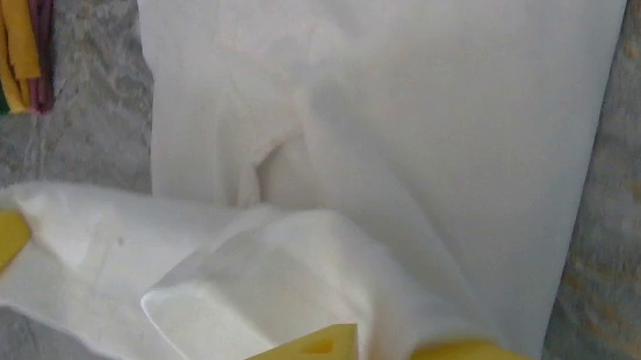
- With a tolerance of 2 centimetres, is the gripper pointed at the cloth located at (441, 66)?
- no
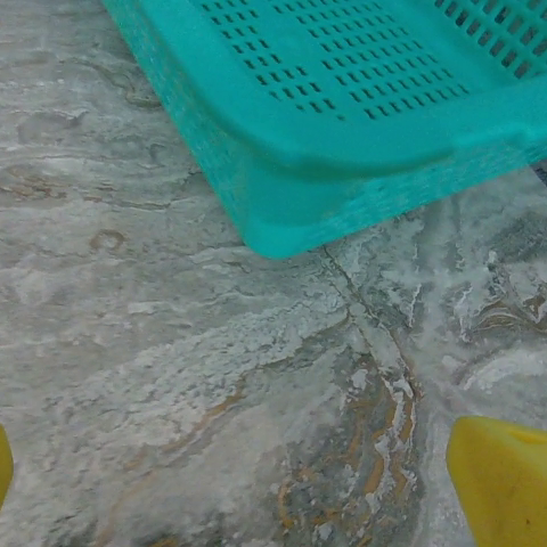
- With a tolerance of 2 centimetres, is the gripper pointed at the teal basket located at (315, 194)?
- no
